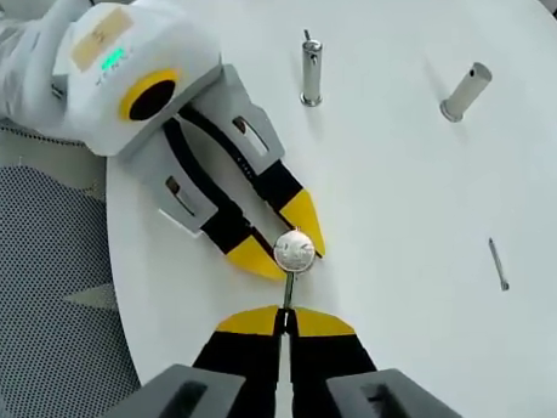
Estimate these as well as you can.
Which one is more distant from the lens: the surface at [95, 220] or the surface at [159, 305]?
surface at [95, 220]
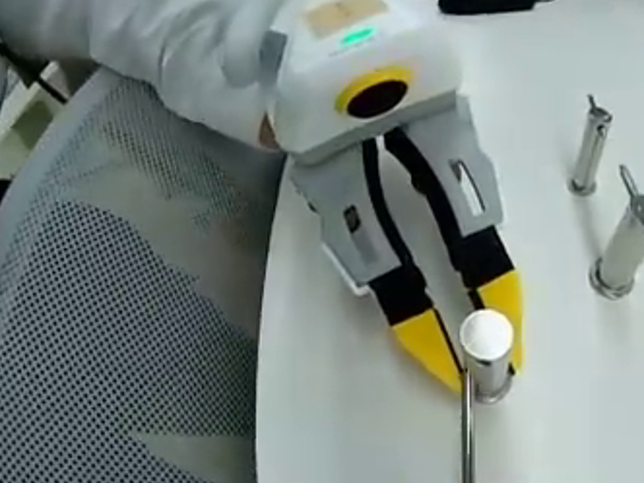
Which one is more distant from the lens: the metal pin at [483, 354] or the surface at [452, 103]?
surface at [452, 103]
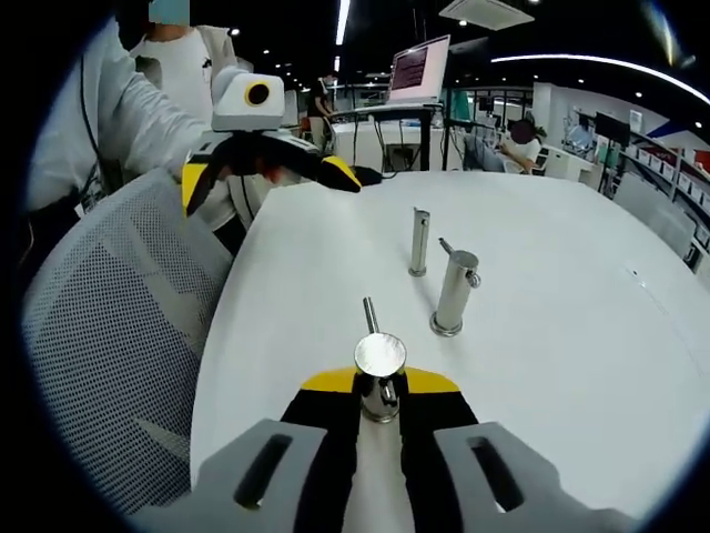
Which one is more distant from the lens: the slim pin at [418, 240] or the thicker pin at [454, 291]?
slim pin
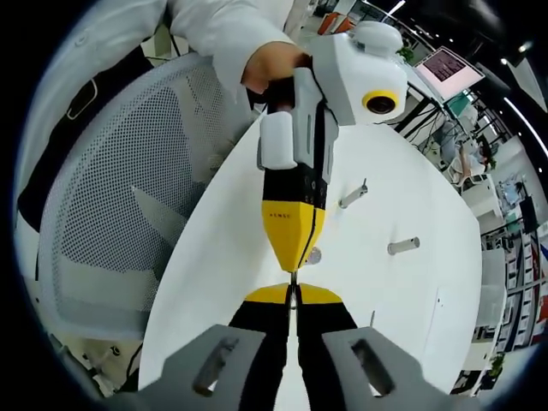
Which one is more distant from the lens: the surface at [147, 106] or the surface at [407, 327]?
surface at [407, 327]
